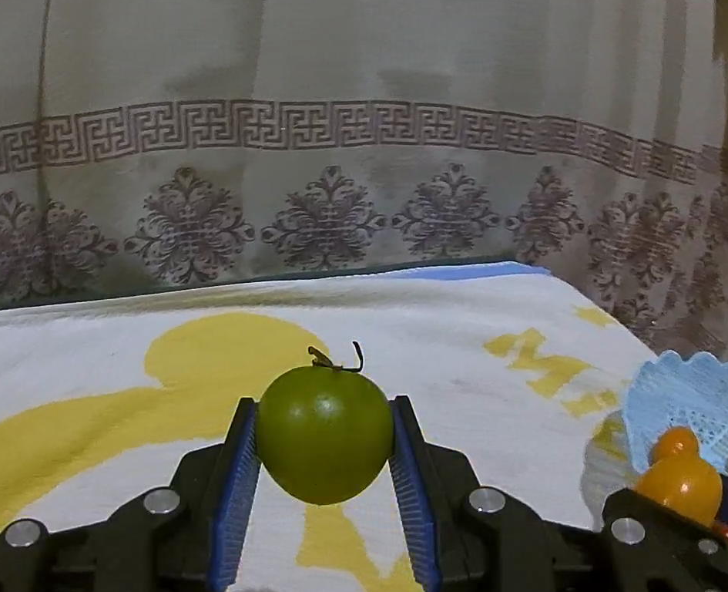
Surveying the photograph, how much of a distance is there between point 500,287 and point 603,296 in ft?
0.665

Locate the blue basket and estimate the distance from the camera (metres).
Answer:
[707, 398], 0.315 metres

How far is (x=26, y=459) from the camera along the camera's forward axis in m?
0.238

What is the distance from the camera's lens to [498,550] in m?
0.064

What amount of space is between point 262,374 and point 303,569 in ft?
0.556

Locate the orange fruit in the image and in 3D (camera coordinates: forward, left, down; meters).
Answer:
(680, 485), at (0.127, -0.111, 0.065)

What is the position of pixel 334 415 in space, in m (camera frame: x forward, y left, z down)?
(0.105, 0.006, 0.027)

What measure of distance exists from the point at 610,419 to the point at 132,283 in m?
0.483

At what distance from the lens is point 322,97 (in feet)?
1.474

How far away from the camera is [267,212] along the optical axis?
19.53 inches

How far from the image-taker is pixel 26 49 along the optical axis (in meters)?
0.313

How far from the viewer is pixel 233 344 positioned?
0.391 metres

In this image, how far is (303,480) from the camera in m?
0.106

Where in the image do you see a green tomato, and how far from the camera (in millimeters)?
[324,432], 104 millimeters

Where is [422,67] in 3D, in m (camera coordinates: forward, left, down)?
(0.472, -0.068, -0.247)

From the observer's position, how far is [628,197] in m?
0.526

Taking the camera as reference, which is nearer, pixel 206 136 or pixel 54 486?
pixel 54 486

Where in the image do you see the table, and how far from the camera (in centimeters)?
(35, 368), 31.6 centimeters

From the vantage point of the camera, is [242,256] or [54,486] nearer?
[54,486]

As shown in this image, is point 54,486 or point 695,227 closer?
point 54,486

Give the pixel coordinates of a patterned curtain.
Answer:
[251,52]

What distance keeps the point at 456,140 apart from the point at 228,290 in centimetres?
31.0
